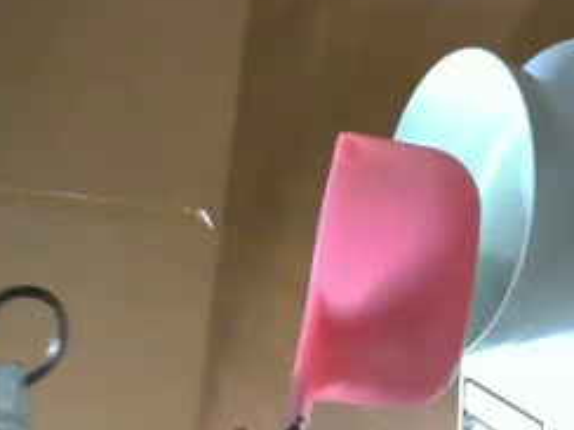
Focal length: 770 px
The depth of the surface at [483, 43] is forty-five centimetres.
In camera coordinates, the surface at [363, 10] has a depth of sixty-five centimetres.
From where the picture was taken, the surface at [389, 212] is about eleven centimetres away.
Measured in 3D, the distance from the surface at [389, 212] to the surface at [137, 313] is one hundred centimetres.
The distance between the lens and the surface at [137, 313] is one hundred eight centimetres.
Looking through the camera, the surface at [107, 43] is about one hundred five centimetres away.
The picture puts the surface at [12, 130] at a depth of one hundred two centimetres.
